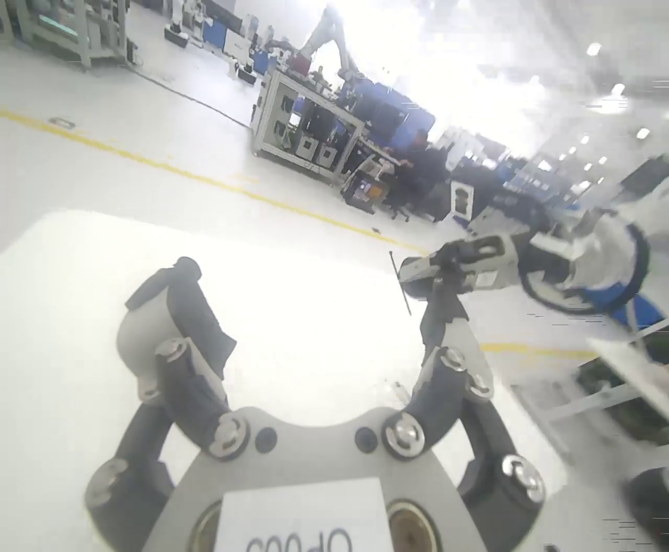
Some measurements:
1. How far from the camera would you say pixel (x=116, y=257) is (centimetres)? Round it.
39 cm
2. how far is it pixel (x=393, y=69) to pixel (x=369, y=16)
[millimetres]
1043 mm
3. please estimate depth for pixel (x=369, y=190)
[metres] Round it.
3.17 m
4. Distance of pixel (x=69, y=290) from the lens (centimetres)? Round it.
32 cm
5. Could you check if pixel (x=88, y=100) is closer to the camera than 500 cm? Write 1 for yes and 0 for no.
1
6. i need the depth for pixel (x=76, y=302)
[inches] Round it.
12 in
